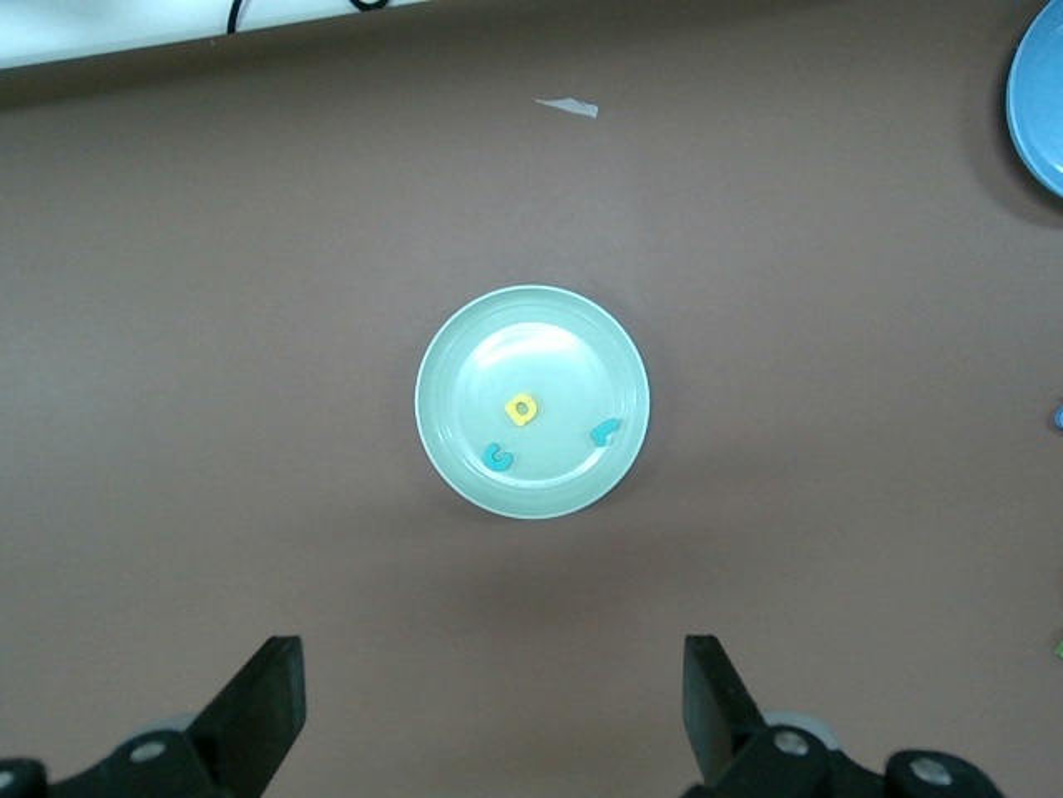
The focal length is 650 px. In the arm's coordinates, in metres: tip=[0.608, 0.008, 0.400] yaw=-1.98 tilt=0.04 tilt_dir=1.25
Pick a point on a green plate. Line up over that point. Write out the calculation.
Green plate: at (533, 386)
Where the gripper would land: (542, 435)
Gap right in the image ≈ -0.008 m
Gap up in the image ≈ 0.043 m
Image right, in the arm's axes = (cos(yaw), sin(yaw)) = (cos(-1.98), sin(-1.98)) = (-0.398, -0.917)
Image up, in the arm's axes = (-sin(yaw), cos(yaw)) = (0.917, -0.398)
Move = gap right · image right + gap up · image up = -0.008 · (-0.398, -0.917) + 0.043 · (0.917, -0.398) = (0.043, -0.010) m
New position = tip + move = (0.608, 0.008) + (0.043, -0.010) = (0.651, -0.002) m
Distance to move = √(0.043² + (-0.010)²) = 0.044 m
Lined up already (within 0.02 m)? 0.044 ≥ 0.02, so no
